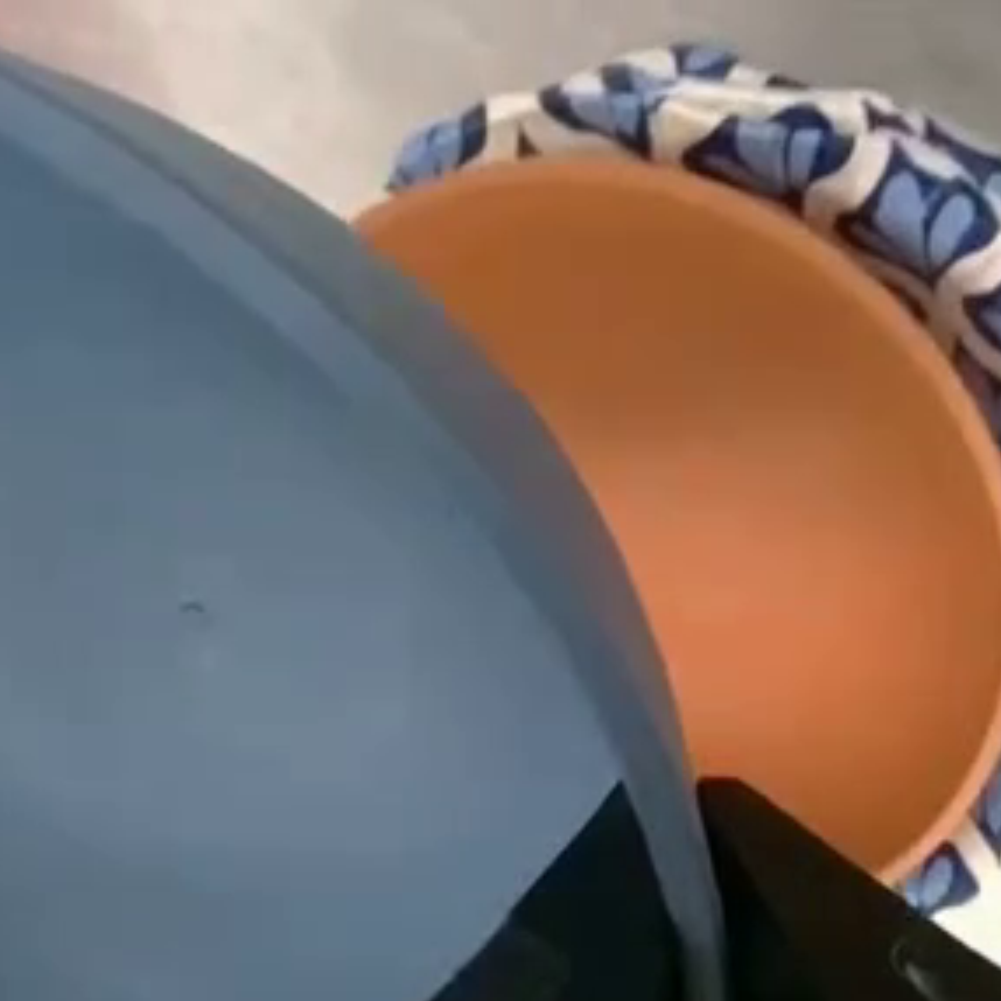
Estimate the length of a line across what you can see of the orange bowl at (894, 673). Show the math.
Actual span ≈ 12.1 cm
Opposite edges: (567, 158), (969, 802)
Apparent span = √((969 - 567)² + (802 - 158)²) = 759 px
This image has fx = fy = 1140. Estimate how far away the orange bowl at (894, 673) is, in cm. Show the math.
Depth = focal length · actual span / apparent span = 1140 · 12.1 / 759 = 18.2 cm
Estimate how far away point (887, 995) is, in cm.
6.6
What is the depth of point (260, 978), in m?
0.133
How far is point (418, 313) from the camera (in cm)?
7.9
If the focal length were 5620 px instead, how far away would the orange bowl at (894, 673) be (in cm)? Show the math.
Depth = focal length · actual span / apparent span = 5620 · 12.1 / 759 = 89.6 cm
